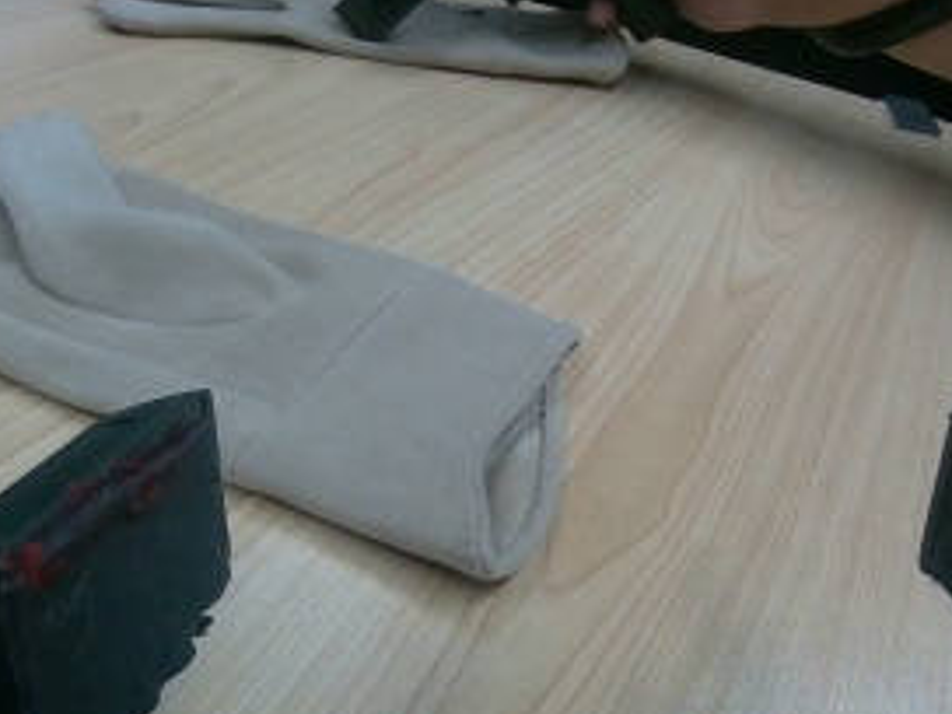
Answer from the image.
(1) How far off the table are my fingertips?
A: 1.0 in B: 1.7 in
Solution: B
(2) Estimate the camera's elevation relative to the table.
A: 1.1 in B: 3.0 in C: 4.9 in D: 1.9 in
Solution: C
